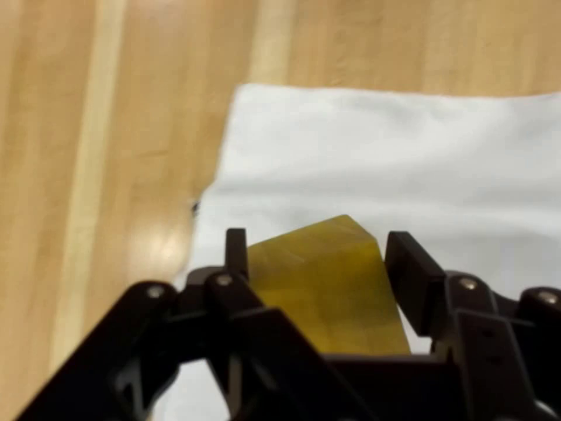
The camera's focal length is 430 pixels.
As far as I can tell, the white cloth seen at (412, 146) is 10.0 inches from the camera.
From the viewpoint of this photo, pixel (282, 159) is 10.9 inches away.
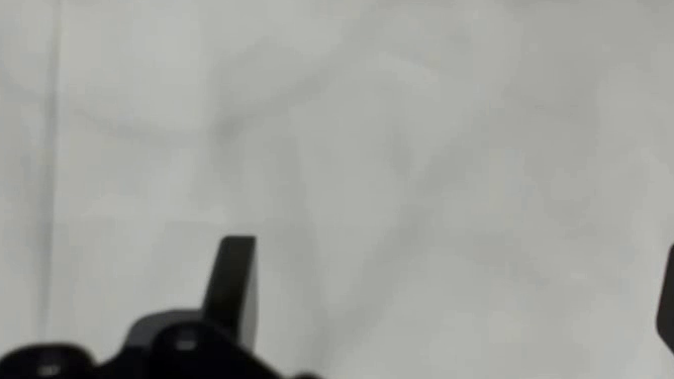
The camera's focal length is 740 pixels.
As far as I can tell, the cloth seen at (389, 79) is 12.0 inches from the camera.
From the viewpoint of this photo, pixel (102, 370) is 4.5 inches away.
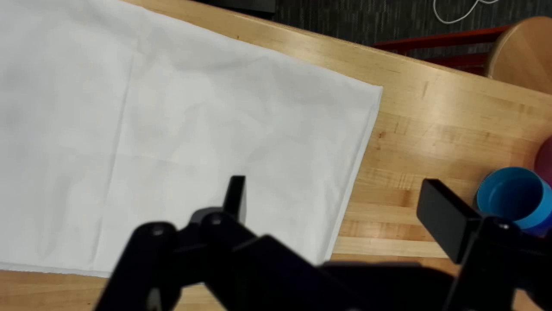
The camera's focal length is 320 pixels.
As far as I can tell, pixel (430, 50) is 61.5 inches from the camera.
From the viewpoint of this photo, the blue cup seen at (511, 195) is 20.8 inches away.
